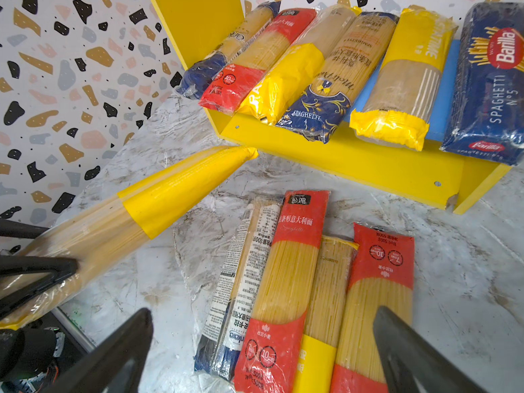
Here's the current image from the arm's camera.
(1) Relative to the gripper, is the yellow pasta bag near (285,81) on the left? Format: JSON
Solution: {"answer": false}
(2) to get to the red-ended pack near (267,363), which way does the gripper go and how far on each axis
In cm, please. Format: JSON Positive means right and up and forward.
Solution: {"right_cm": 0.6, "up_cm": -20.6, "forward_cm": 9.2}
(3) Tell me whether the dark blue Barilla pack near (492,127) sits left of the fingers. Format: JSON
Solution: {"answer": false}
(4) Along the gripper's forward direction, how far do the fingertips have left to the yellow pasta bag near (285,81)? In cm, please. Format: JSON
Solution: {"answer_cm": 29.8}
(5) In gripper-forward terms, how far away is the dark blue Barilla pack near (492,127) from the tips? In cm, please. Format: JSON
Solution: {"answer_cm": 15.8}
